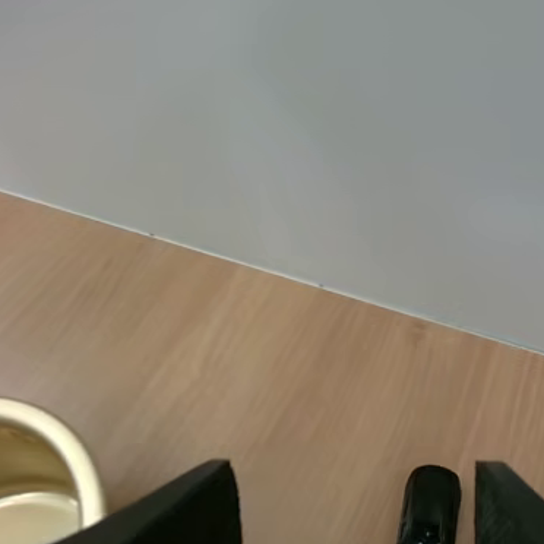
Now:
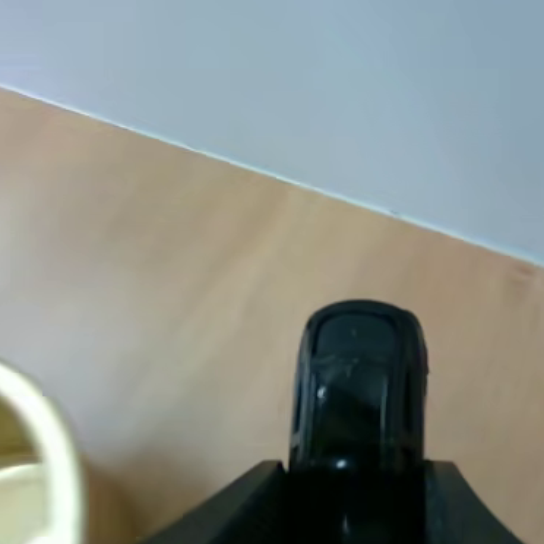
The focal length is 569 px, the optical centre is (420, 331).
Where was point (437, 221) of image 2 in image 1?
[354, 291]
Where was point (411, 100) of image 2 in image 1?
[333, 207]
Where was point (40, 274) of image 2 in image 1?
[19, 340]
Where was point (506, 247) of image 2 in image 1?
[406, 309]
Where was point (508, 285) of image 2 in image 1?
[408, 337]
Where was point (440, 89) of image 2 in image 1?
[354, 202]
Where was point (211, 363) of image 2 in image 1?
[177, 404]
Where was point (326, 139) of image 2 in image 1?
[268, 231]
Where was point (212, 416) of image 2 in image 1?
[180, 445]
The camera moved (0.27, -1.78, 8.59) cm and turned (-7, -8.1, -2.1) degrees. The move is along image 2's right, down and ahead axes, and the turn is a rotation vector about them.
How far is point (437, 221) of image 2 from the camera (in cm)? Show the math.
In image 1: (354, 291)
Lens distortion: small
With the camera's turn undone = (354, 291) rotated by (7, 8.1, 2.1) degrees = (437, 220)
Shift in y = 220 - 221 = -1 px, too small to triangulate
Depth by eye ≈ 27.5 cm
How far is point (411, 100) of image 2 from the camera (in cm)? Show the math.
In image 1: (333, 207)
Lens distortion: small
With the camera's turn undone = (333, 207) rotated by (7, 8.1, 2.1) degrees = (419, 132)
Shift in y = 132 - 100 = 32 px
Pixels from centre = 132 - 331 = -199 px
Depth = (focal length × move down - pixels from centre × move ahead) / shift = (569 × (-1.78) - (-199) × 8.59) / 32 = (-1012.82 - (-1709.41)) / 32 = 696.59 / 32 = 21.8 cm
